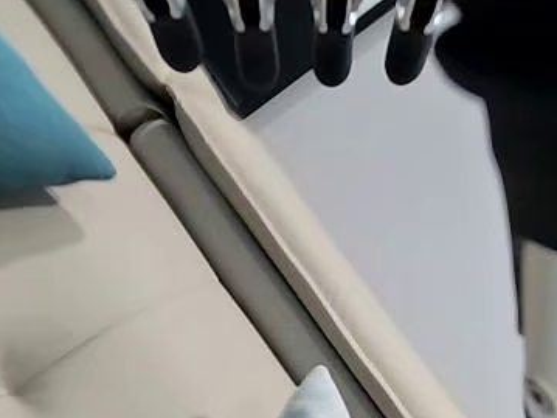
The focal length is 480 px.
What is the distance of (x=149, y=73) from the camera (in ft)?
2.49

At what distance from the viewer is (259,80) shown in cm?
22.5

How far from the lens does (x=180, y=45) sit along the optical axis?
0.19 meters

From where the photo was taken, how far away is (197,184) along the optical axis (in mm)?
727

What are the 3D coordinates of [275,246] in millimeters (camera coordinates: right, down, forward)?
(-4, 53, 683)

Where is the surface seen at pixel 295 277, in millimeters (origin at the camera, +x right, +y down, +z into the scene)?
(24, 96, 668)

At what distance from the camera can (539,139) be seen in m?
0.07

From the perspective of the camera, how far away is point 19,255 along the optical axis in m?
0.45

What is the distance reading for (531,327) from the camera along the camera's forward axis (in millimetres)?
101

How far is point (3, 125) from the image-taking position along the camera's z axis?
393 mm

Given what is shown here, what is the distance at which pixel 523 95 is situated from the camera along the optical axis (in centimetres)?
6.6
